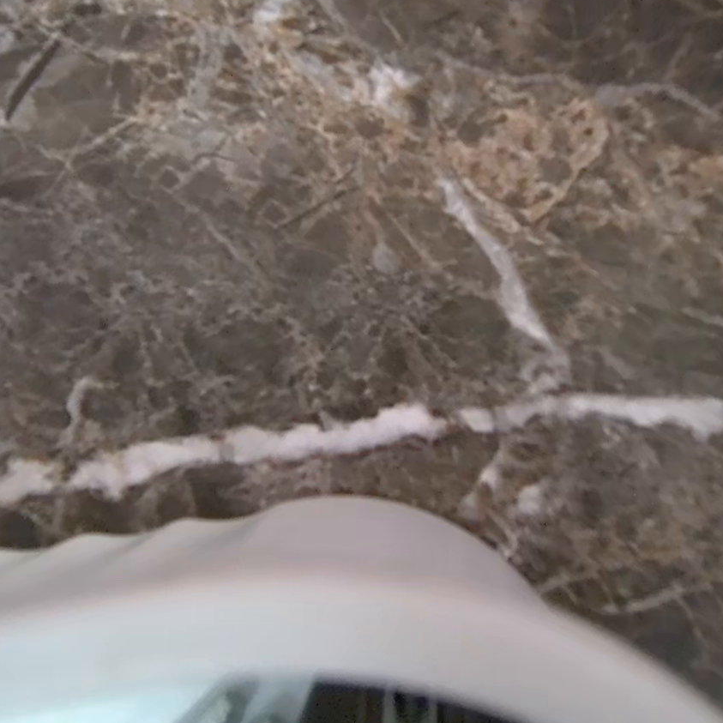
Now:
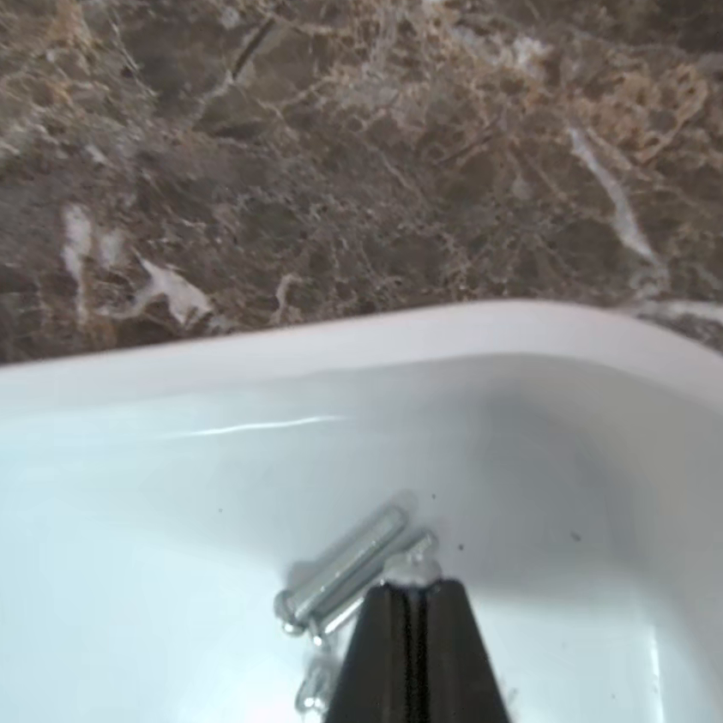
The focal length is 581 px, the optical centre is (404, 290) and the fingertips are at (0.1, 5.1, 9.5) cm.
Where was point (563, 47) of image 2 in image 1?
[431, 78]
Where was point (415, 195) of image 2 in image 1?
[249, 269]
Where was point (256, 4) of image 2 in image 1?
[36, 22]
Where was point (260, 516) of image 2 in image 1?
[49, 721]
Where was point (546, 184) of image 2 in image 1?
[415, 252]
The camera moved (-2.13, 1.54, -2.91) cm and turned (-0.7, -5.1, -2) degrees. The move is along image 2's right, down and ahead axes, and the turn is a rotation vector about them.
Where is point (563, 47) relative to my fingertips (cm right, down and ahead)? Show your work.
Same point in image 1: (431, 78)
Lens distortion: small
Corrected for the turn = (431, 78) rotated by (0.7, 5.1, 2) degrees = (491, 70)
Disparity in x = 491 - 563 = -72 px
Pixels from centre = 491 - 404 = 87 px
Depth = (focal length * move right - pixels from centre * move ahead) / disparity = (581 * (-2.13) - 87 * (-2.91)) / (-72) = (-1237.53 - (-253.17)) / (-72) = -984.36 / (-72) = 13.7 cm
Right of the camera: about 3.8 cm
Down from the camera: about -5.4 cm
From the fingertips = (right, down, depth) - fingertips = (3.8, -5.4, 13.7) - (0.1, 5.1, 9.5) = (3.7, -10.5, 4.2) cm
Would closing now pinch that exact spot? no
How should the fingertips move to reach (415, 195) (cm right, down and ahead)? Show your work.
Same point in image 1: (249, 269)
Lens distortion: small
Corrected for the turn = (249, 269) rotated by (0.7, 5.1, 2) degrees = (304, 258)
Disparity in x = 304 - 415 = -111 px
Pixels from centre = 304 - 404 = -100 px
Depth = (focal length * move right - pixels from centre * move ahead) / disparity = (581 * (-2.13) - (-100) * (-2.91)) / (-111) = (-1237.53 - 291) / (-111) = -1528.53 / (-111) = 13.8 cm
Right of the camera: about 0.3 cm
Down from the camera: about -2.1 cm
From the fingertips = (right, down, depth) - fingertips = (0.3, -2.1, 13.8) - (0.1, 5.1, 9.5) = (0.2, -7.2, 4.3) cm
Would closing now pinch that exact spot? no
